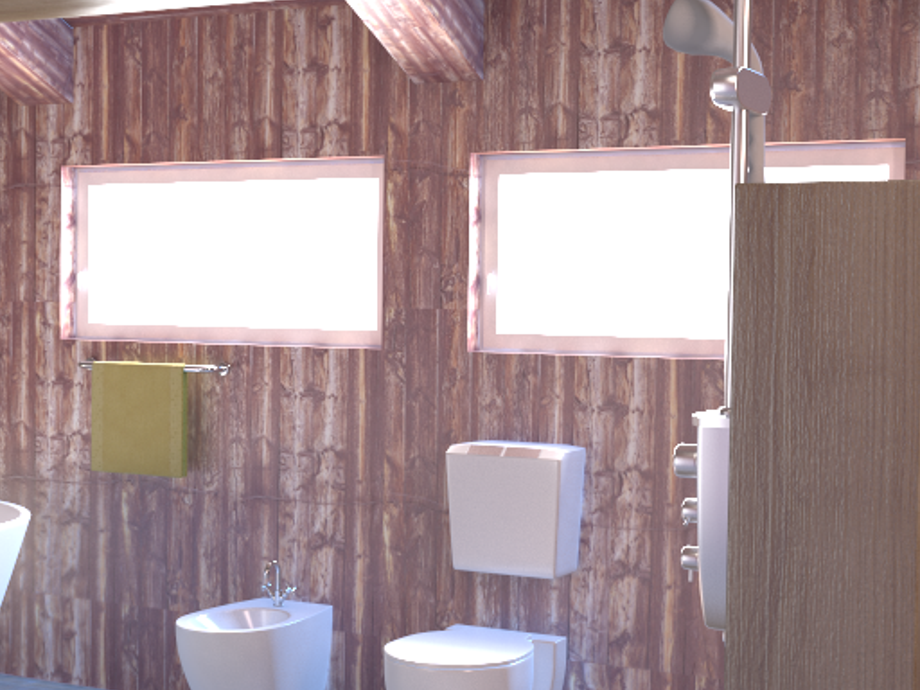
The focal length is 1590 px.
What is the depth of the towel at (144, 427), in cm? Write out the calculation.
Edges: (138, 362), (138, 474)
Physical size ≈ 36.0 cm
Size in the image = 474 - 362 = 112 px
Depth = focal length * physical size / size in the image = 1590 * 36.0 / 112 = 511.1 cm
